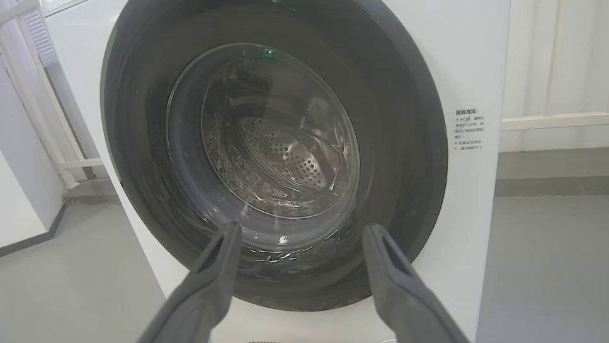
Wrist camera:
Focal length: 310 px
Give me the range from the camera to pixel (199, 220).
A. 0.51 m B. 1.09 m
A.
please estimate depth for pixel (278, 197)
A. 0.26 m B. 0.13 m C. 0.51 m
C.
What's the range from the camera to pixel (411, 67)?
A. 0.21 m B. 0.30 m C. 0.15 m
B.
